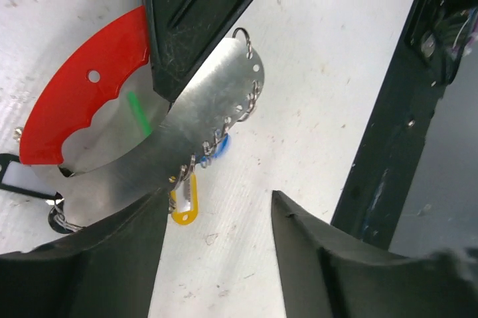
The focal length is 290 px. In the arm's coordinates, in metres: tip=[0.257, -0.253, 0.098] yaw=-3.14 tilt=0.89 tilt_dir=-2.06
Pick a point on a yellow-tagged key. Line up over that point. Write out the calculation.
Yellow-tagged key: pixel (184, 195)
Spot straight below the gripper: (165, 171)
Gap right in the image ≈ 0.014 m
Gap up in the image ≈ -0.021 m
Image right, in the arm's axes = (cos(yaw), sin(yaw)) = (cos(-3.14), sin(-3.14)) = (-1.000, -0.002)
Image up, in the arm's axes = (-sin(yaw), cos(yaw)) = (0.002, -1.000)
Move = gap right × image right + gap up × image up = 0.014 × (-1.000, -0.002) + (-0.021) × (0.002, -1.000) = (-0.014, 0.021) m
Goal = tip + move = (0.257, -0.253) + (-0.014, 0.021) = (0.243, -0.232) m
Length of the move = √((-0.014)² + 0.021²) = 0.025 m
Lined up before moving (within 0.02 m)? 0.025 ≥ 0.02, so no
